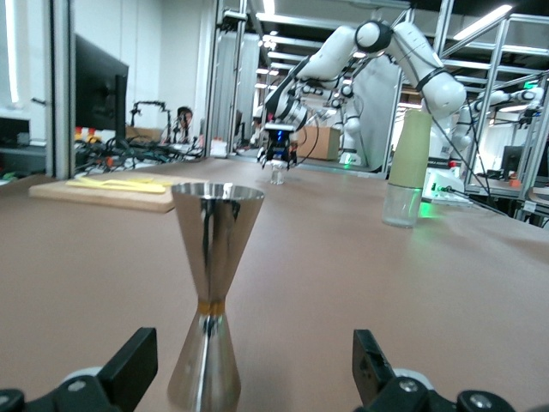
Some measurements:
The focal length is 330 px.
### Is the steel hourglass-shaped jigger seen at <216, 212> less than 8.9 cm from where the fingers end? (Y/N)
Y

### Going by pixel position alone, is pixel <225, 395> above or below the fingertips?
below

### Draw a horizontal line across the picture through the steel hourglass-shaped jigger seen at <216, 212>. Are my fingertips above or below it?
below

